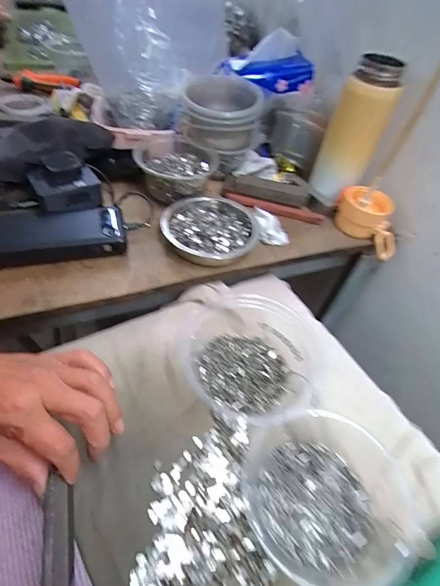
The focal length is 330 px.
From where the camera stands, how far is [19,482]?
0.864ft

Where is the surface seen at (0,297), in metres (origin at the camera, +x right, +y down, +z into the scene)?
(-0.232, 0.005, 0.345)

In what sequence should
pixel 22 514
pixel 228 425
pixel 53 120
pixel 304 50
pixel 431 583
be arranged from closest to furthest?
pixel 431 583 → pixel 22 514 → pixel 228 425 → pixel 53 120 → pixel 304 50

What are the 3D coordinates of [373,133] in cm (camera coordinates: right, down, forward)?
(20.0, -20.9, 43.7)

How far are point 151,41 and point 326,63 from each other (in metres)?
0.281

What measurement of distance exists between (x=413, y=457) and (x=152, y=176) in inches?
17.64

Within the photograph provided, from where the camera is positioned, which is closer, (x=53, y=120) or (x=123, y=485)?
(x=123, y=485)

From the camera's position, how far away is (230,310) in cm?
40.0

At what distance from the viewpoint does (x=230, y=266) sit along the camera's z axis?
41.9 centimetres

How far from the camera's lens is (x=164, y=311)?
40.5 centimetres

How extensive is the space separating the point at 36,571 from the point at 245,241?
37.2 cm

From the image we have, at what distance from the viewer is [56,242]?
0.379 meters

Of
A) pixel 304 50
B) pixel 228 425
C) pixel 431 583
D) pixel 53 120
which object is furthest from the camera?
pixel 304 50

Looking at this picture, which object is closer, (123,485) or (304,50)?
(123,485)

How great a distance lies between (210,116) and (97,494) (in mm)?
458

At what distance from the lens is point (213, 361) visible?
34.7cm

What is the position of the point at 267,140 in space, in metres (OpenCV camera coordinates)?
(0.086, -0.279, 0.608)

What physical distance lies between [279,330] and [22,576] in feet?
1.037

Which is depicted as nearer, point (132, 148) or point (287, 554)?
point (287, 554)

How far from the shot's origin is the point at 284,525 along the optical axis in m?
0.253

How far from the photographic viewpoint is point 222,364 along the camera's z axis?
13.55 inches

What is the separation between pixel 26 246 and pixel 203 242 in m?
0.199

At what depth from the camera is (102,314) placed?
419 millimetres
